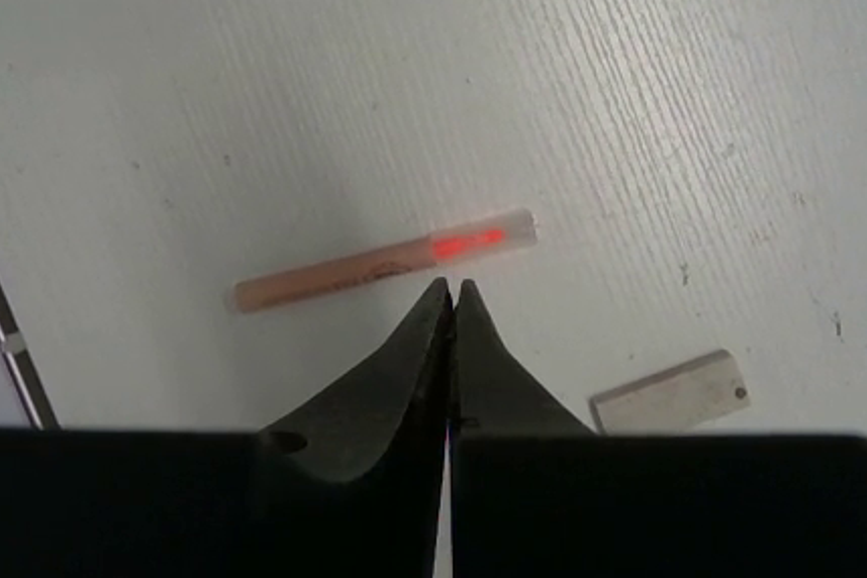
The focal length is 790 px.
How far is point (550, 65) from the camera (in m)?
0.294
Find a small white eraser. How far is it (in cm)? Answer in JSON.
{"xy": [669, 393], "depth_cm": 29.1}
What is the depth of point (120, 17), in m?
0.296
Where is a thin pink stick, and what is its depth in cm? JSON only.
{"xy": [384, 259], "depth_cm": 29.4}
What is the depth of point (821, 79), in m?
0.292
